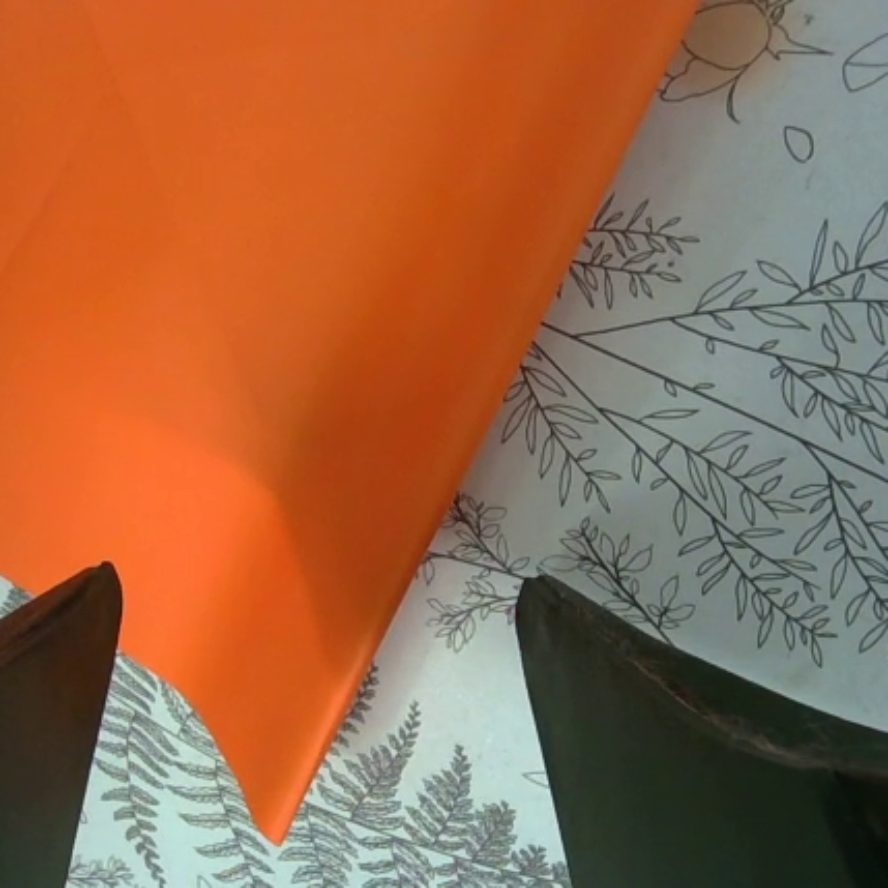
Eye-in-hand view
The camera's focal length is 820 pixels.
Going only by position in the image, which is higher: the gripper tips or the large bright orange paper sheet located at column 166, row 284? the large bright orange paper sheet located at column 166, row 284
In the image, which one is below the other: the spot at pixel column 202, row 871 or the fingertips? the spot at pixel column 202, row 871
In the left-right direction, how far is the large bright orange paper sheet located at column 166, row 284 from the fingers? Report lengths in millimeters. left by 33 mm
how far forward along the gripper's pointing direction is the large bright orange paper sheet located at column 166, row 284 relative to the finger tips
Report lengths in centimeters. 6.4 cm
